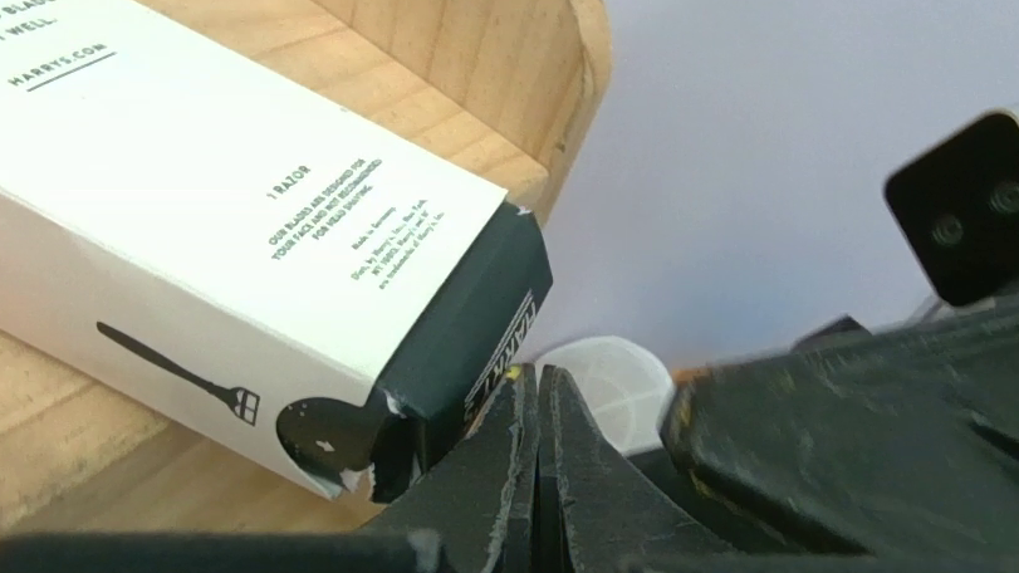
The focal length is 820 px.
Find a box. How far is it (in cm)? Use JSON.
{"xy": [283, 275], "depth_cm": 12.0}
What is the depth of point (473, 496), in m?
0.088
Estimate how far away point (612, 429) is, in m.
0.631
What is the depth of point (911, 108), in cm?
67.0
